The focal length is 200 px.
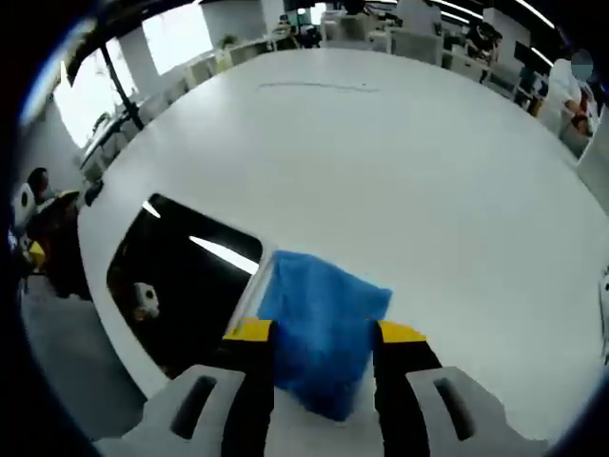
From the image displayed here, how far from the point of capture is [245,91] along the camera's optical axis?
15.54 inches

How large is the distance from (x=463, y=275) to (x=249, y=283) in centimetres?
18.1

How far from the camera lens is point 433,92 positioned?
1.120 feet

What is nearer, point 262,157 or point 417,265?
point 417,265

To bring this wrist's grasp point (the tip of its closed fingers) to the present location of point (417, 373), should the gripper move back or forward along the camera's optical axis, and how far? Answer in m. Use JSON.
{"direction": "back", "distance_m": 0.074}

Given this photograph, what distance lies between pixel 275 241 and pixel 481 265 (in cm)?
19.4

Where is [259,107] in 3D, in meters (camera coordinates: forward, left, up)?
(0.321, 0.106, 0.241)

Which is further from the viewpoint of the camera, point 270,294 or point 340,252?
point 340,252

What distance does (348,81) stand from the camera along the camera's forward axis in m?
0.365

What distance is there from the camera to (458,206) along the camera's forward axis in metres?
0.173

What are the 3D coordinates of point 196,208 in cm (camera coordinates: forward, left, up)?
(20.1, 13.5, 2.8)

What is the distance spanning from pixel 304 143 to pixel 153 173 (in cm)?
27.7

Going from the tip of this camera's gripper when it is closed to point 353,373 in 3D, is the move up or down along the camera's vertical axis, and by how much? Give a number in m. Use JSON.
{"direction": "down", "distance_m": 0.034}

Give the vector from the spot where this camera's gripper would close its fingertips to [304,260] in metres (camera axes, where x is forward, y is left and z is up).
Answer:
(0.021, 0.018, 0.035)

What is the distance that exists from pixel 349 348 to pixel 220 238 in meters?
0.143

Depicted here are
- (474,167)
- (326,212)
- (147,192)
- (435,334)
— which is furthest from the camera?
(147,192)

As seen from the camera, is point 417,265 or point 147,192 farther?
point 147,192

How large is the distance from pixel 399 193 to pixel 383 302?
0.365ft

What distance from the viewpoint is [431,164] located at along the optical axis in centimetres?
20.5

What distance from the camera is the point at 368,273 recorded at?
5.87 inches

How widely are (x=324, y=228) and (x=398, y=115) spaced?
9.66 inches

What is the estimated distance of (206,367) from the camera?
0.053 metres

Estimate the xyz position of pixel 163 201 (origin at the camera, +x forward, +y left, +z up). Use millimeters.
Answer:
(213, 204, 42)

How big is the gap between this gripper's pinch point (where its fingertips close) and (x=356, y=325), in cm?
2.2

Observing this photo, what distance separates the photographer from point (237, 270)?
15.4 centimetres

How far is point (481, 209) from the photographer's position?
0.168 metres

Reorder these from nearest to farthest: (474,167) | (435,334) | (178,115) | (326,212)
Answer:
1. (435,334)
2. (326,212)
3. (474,167)
4. (178,115)
